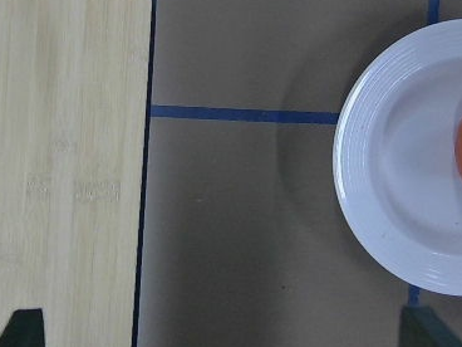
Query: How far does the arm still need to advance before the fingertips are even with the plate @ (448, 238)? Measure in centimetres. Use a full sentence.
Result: Moving straight along its axis, the tool tip reaches the level of the plate @ (448, 238) after 31.8 centimetres.
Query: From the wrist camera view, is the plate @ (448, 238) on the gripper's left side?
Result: no
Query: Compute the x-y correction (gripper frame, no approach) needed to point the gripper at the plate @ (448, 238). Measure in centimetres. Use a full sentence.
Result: The in-plane displacement from the gripper axis to the plate @ (448, 238) amounts to 21.6 centimetres to the right and 8.2 centimetres down.
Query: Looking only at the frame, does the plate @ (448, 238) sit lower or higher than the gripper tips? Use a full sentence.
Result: The plate @ (448, 238) is higher in the frame.
